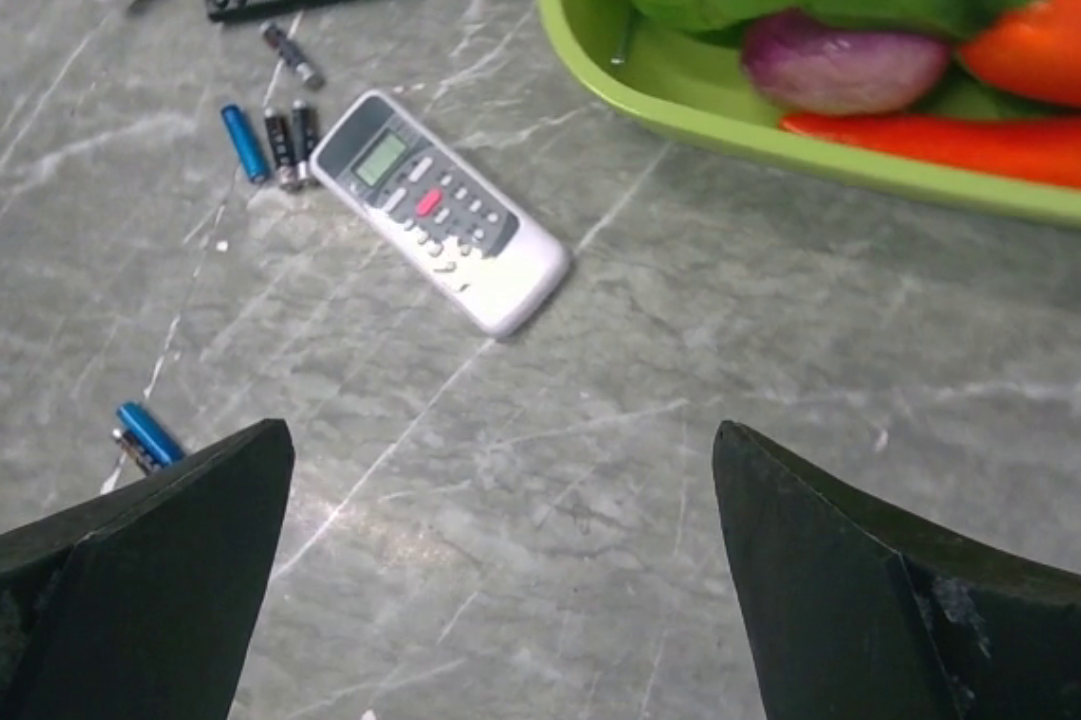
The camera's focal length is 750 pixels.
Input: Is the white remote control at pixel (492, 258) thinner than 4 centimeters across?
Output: No
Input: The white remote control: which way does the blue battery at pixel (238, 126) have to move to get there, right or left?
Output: right
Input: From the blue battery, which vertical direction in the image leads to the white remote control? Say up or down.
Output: down
